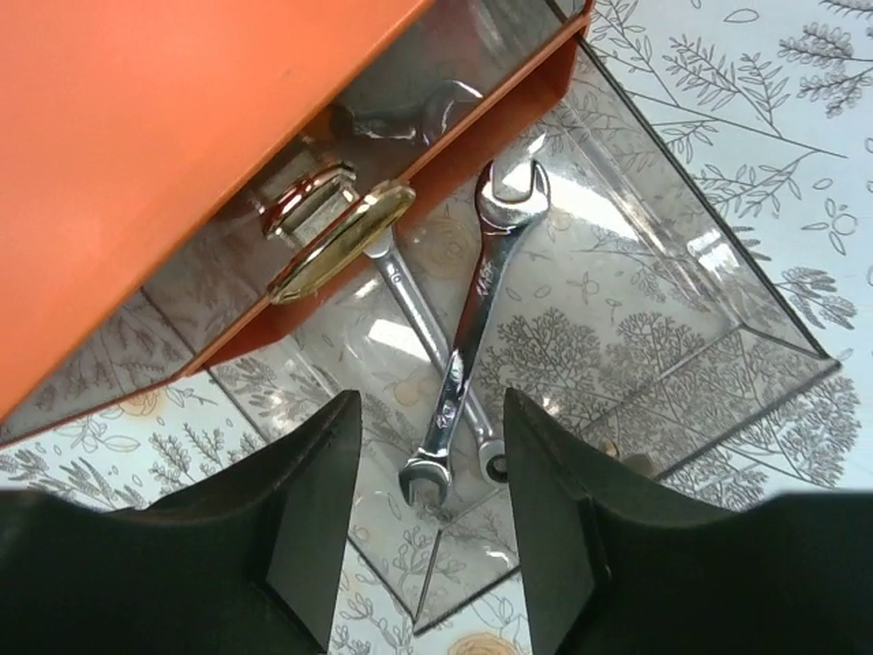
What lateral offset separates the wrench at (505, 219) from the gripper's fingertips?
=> 0.029 m right
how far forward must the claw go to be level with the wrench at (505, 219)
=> 0.095 m
